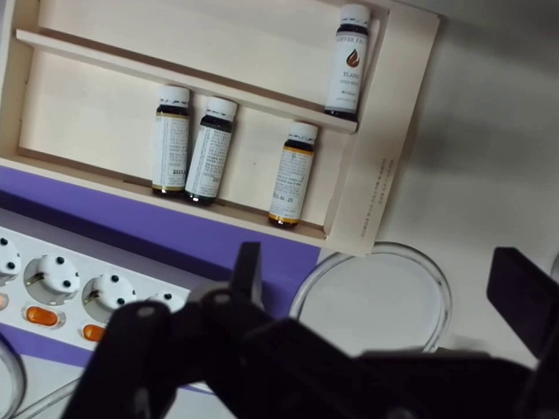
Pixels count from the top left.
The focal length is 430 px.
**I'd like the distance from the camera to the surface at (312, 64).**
approx. 12.8 inches

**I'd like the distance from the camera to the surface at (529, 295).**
approx. 5.1 inches

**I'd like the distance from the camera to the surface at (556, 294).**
approx. 4.8 inches

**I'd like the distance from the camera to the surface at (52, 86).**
approx. 12.7 inches

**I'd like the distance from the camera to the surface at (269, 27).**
approx. 12.6 inches

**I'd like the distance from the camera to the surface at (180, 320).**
approx. 4.5 inches

